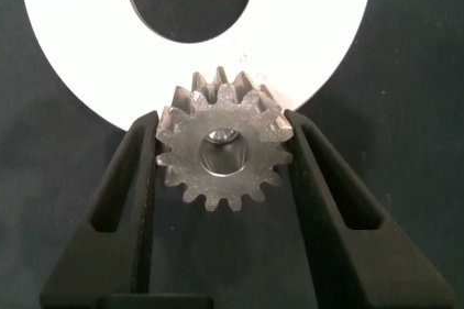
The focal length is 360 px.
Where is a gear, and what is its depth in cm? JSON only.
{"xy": [241, 149], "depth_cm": 11.2}
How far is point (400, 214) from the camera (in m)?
0.17
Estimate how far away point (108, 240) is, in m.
0.07
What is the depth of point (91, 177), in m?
0.18
